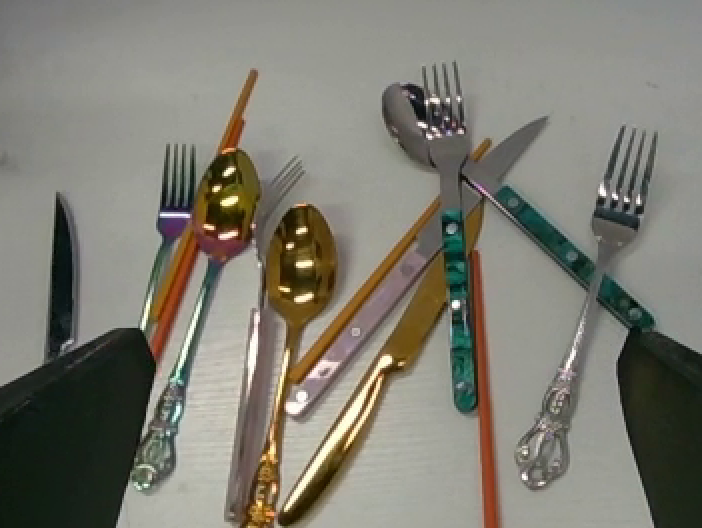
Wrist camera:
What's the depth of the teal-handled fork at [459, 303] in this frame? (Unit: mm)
426 mm
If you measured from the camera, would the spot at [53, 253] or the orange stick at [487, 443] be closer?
the orange stick at [487, 443]
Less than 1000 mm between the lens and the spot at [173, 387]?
yep
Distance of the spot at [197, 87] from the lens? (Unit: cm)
54.4 cm
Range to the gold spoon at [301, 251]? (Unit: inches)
17.4 in
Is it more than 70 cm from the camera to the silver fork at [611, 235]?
nope
